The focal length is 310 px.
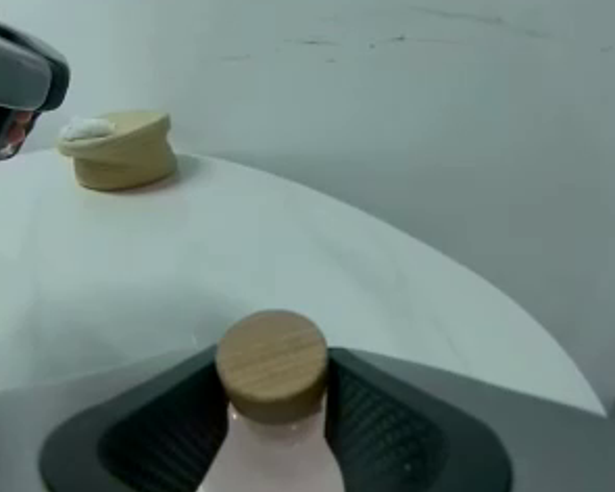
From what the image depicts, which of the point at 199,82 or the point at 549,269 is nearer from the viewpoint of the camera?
the point at 549,269

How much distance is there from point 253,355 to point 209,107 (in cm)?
48.9

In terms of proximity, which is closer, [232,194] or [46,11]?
[232,194]

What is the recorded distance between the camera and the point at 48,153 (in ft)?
1.965

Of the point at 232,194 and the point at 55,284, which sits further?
the point at 232,194

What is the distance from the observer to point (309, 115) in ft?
1.387

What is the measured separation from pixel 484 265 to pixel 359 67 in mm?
333

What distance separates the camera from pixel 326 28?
34.3 cm

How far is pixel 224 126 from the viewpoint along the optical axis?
1.603ft

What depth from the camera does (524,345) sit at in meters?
0.204

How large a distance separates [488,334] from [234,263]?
0.696ft

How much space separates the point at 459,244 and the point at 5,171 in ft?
3.077

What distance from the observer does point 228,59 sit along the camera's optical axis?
417 mm

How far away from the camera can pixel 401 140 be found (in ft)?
1.293

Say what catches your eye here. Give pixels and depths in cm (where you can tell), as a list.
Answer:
- wooden cap (276, 365): 9.4 cm
- small bottle (280, 476)

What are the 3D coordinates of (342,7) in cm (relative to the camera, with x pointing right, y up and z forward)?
(5.0, 29.0, 32.1)

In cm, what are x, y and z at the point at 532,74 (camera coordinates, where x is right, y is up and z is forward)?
(26.1, 18.3, 28.6)

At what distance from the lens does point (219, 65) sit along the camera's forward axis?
1.406 ft
